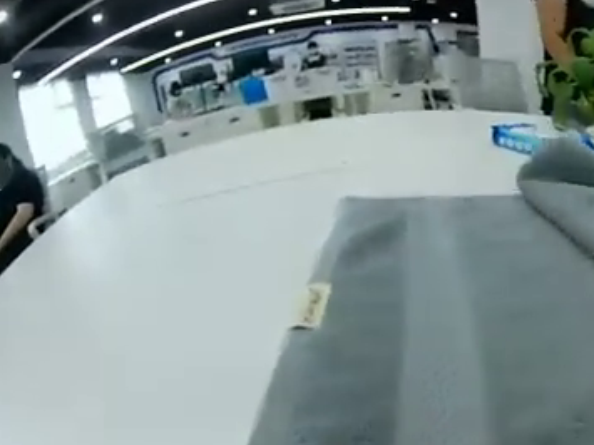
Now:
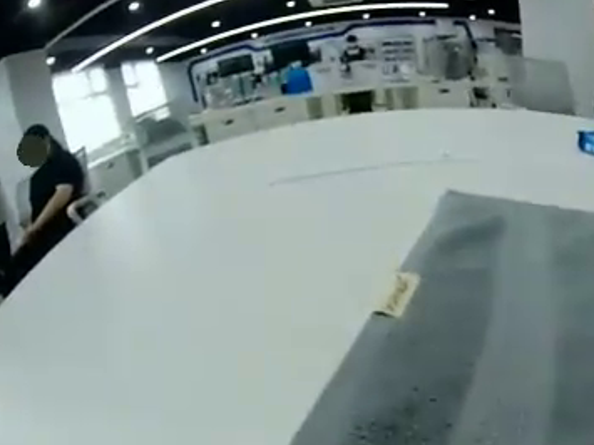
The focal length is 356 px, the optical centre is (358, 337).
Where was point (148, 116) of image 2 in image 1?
[111, 128]
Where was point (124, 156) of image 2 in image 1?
[84, 171]
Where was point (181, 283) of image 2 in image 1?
[80, 305]
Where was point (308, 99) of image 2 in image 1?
[262, 108]
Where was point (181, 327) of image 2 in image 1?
[70, 342]
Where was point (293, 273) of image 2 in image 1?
[154, 293]
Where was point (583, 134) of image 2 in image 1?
[497, 128]
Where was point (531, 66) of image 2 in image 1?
[485, 66]
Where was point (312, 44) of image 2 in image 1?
[272, 52]
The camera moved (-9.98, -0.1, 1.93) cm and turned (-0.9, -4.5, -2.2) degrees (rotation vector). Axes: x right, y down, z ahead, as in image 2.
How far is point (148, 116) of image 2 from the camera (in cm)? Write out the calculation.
Match in image 1: (111, 128)
Lens distortion: too large to triangulate
Estimated depth ≈ 178.4 cm
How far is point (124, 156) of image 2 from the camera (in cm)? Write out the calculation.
Match in image 1: (84, 171)
Lens distortion: too large to triangulate
Estimated depth ≈ 201.7 cm
